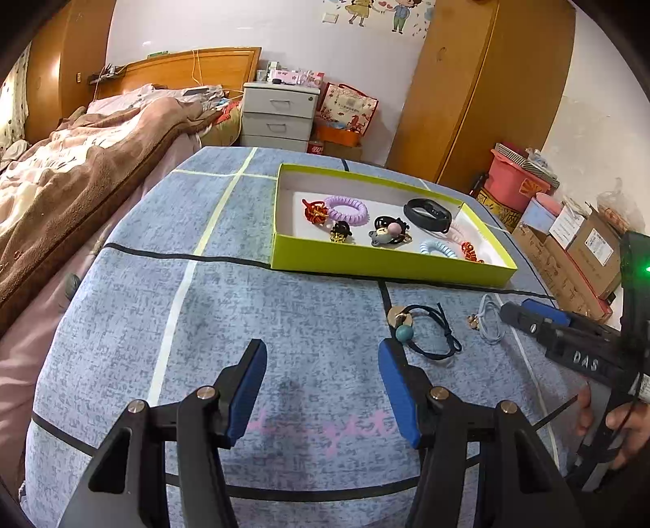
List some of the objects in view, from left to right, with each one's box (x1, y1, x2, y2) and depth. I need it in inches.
- yellow-green box: [271, 164, 517, 287]; 7.0 in
- red hair tie: [302, 199, 328, 225]; 9.4 in
- cardboard box: [323, 141, 362, 162]; 57.1 in
- purple coil hair tie: [324, 196, 368, 226]; 10.2 in
- black fitness band: [396, 303, 462, 361]; 6.9 in
- black fitness band: [403, 198, 452, 233]; 10.8 in
- light blue coil hair tie: [420, 239, 458, 259]; 10.0 in
- red hair tie: [461, 241, 477, 262]; 10.5 in
- pink plastic bucket: [485, 149, 551, 212]; 31.2 in

